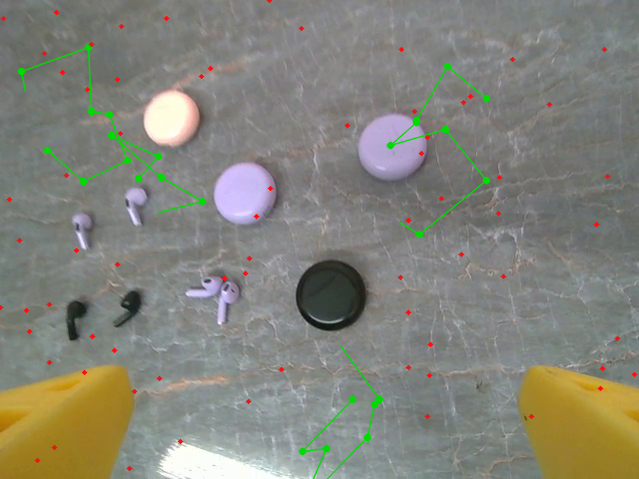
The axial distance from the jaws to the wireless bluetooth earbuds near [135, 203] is 24.3 cm.
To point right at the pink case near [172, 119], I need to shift 12.9 cm left and 1.8 cm up.
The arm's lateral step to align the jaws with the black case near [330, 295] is 0.5 cm right.
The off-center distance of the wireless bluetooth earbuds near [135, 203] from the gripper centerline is 16.2 cm left.
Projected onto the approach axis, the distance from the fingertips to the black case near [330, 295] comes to 15.2 cm.
